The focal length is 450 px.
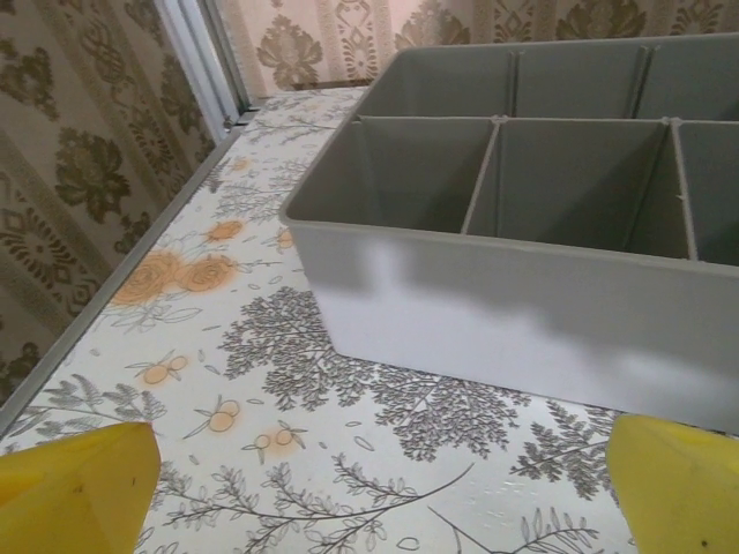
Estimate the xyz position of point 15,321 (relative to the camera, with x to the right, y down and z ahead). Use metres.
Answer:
(-0.232, 0.028, 0.288)

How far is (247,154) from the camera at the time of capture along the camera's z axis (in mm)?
362

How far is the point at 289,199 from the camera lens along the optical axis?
158 mm

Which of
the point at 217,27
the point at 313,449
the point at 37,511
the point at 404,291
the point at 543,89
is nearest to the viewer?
the point at 37,511

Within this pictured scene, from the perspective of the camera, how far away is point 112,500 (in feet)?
0.26

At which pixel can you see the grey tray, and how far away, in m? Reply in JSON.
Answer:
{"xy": [462, 312], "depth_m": 0.151}

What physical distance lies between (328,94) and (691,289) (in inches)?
14.63

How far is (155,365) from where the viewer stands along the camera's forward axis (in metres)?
0.22

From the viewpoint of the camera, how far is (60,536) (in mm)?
68

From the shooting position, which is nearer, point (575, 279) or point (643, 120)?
point (575, 279)

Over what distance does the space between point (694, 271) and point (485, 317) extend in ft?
0.20

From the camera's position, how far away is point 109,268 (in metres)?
0.36

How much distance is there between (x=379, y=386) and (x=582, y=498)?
0.279ft

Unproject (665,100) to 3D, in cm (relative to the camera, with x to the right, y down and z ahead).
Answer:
(13.7, -8.3, 20.8)

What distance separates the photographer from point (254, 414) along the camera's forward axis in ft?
0.63

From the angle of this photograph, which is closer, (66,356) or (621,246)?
(621,246)

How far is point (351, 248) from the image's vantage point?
14.3 centimetres
